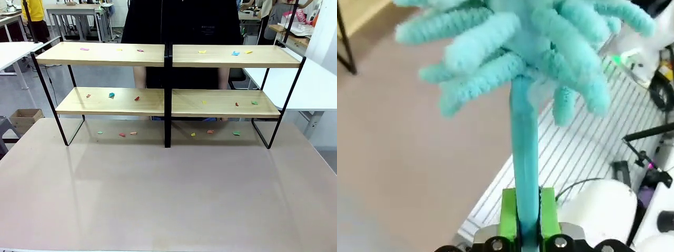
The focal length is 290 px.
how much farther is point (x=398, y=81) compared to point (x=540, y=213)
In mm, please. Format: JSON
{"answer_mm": 487}

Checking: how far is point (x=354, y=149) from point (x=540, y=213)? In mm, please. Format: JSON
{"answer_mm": 542}

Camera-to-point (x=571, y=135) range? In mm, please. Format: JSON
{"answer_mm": 920}

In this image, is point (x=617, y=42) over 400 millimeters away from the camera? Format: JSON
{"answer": true}

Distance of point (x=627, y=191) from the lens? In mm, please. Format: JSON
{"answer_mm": 489}

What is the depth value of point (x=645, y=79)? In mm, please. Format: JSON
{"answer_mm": 1071}

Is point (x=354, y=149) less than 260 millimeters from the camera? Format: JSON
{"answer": false}

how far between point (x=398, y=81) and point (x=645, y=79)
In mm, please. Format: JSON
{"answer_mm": 938}

